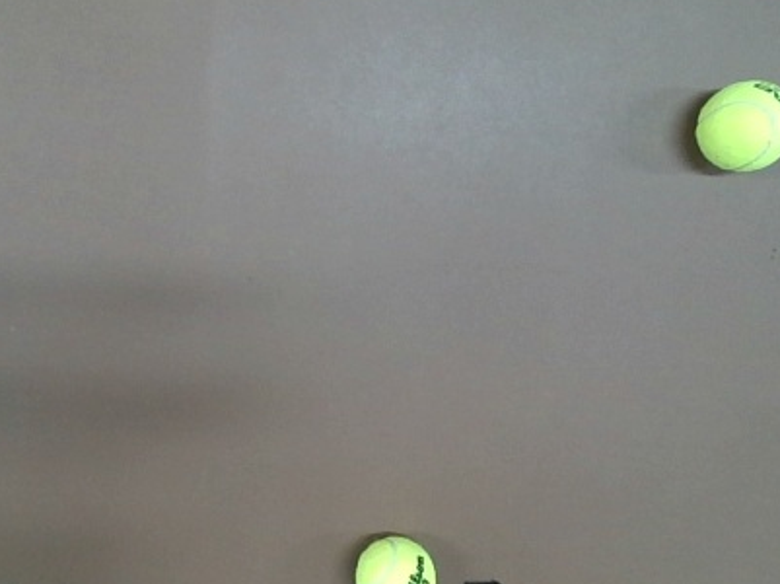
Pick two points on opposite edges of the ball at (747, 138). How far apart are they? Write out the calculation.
Real size: about 6.5 cm
Edge pixels: (747, 80), (747, 170)
Apparent size = 170 - 80 = 90 px
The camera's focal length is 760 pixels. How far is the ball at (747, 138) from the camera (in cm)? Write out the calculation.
Distance from the camera = focal length * real size / apparent size = 760 * 6.5 / 90 = 54.9 cm
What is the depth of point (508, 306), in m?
0.63
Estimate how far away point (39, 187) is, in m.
0.61
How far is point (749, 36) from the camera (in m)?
0.58
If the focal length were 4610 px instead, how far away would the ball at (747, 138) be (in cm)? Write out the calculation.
Distance from the camera = focal length * real size / apparent size = 4610 * 6.5 / 90 = 332.9 cm
